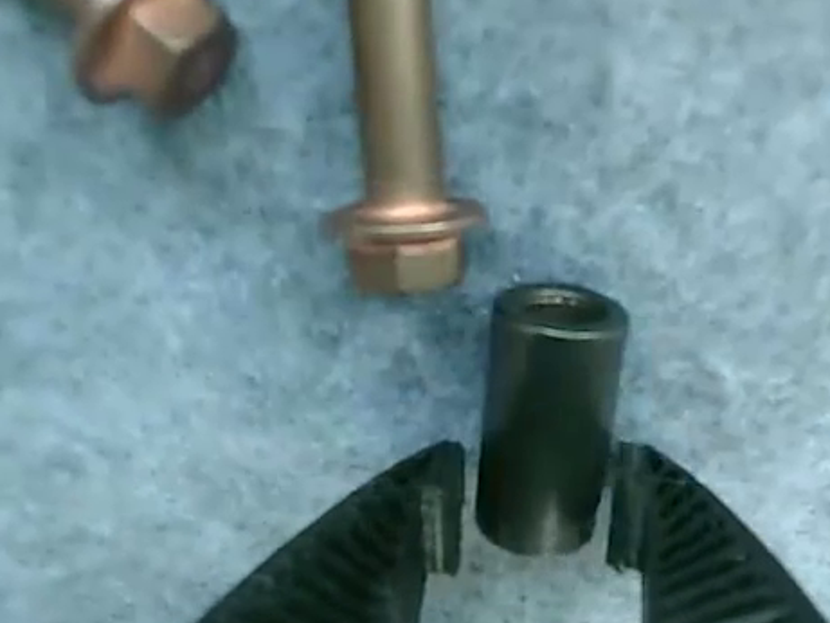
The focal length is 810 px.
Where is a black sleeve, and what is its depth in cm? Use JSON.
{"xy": [553, 407], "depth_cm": 10.2}
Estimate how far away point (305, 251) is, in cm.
11.2
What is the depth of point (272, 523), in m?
0.128
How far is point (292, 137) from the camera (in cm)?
10.7
